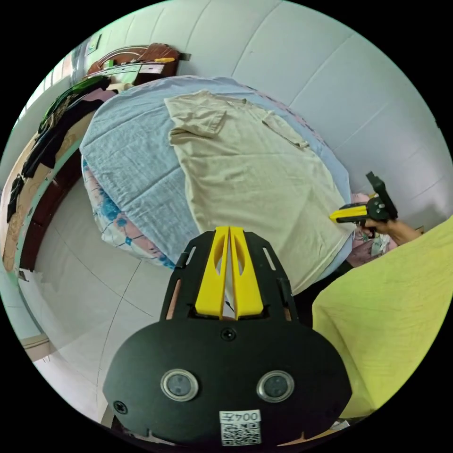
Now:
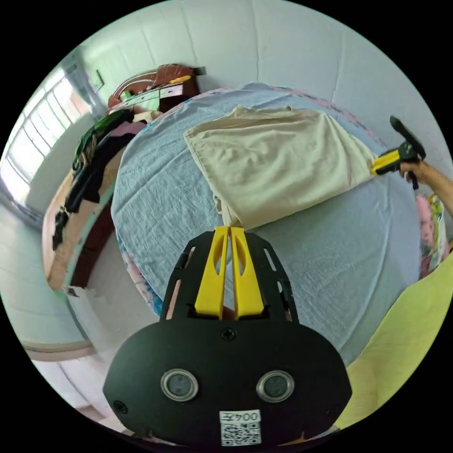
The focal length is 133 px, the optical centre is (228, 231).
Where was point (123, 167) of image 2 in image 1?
[97, 117]
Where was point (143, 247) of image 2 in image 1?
[104, 164]
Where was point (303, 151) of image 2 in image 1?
[243, 125]
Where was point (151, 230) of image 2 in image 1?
[114, 154]
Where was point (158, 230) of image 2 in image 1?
[120, 153]
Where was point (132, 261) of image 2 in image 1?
[92, 174]
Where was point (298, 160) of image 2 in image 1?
[237, 128]
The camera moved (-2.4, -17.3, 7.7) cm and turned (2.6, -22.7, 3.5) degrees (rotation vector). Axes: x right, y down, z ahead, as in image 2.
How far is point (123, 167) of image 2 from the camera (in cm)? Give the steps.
Match in image 1: (97, 117)
Lens distortion: too large to triangulate
Depth by eye ≈ 37.1 cm
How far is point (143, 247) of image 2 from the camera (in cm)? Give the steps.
Match in image 1: (104, 164)
Lens distortion: too large to triangulate
Depth by eye ≈ 25.4 cm
